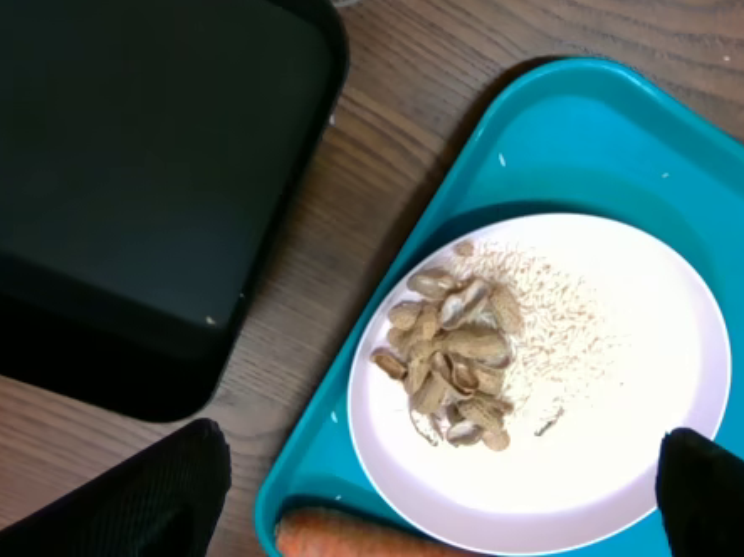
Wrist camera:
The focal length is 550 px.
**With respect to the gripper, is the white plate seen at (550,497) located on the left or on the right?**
right

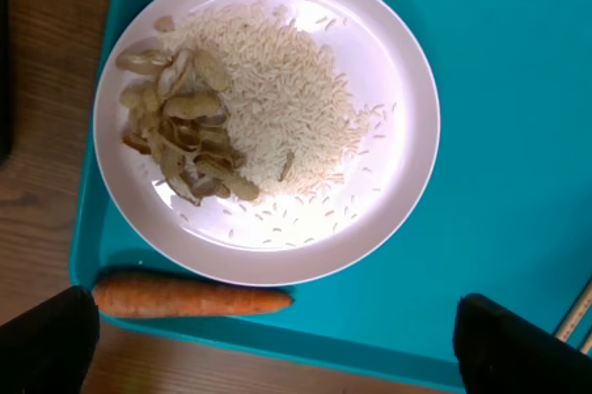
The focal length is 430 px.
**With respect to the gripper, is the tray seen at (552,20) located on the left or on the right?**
right

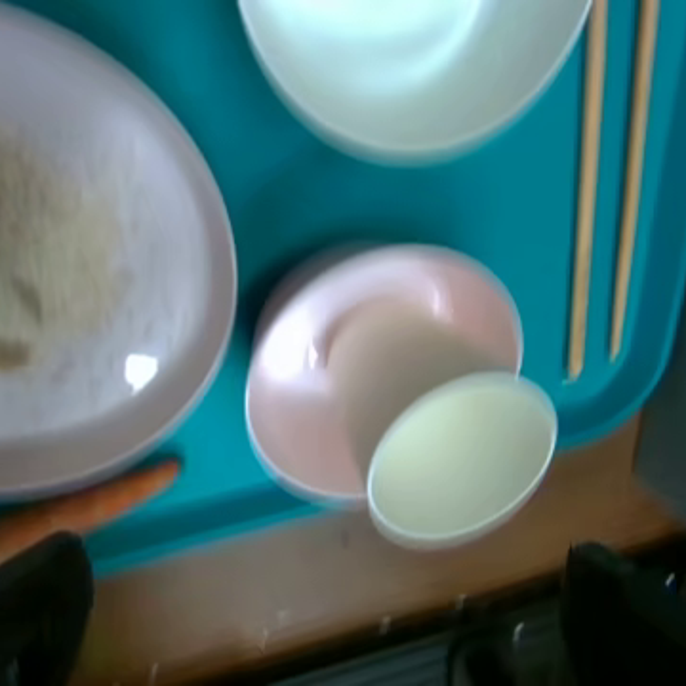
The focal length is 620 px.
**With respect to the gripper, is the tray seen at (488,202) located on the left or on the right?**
right

